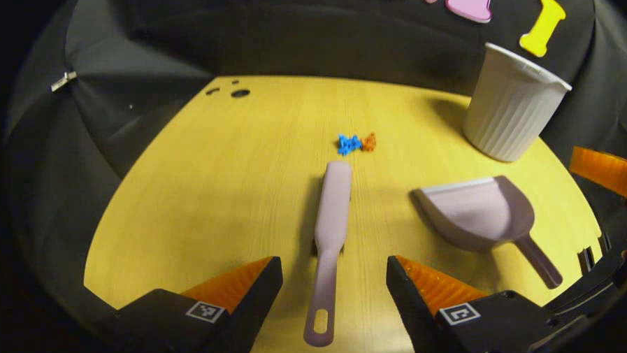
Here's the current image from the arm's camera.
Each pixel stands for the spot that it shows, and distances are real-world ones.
spatial distance pixel x=232, y=56 to pixel x=164, y=171 - 40.0cm
farther of pixel x=164, y=171 and pixel x=395, y=79 - Pixel x=395, y=79
pixel x=232, y=56 depth - 50.2cm
dist pixel x=348, y=120 to pixel x=395, y=79 - 28.7cm
pixel x=385, y=9 depth - 36.3cm
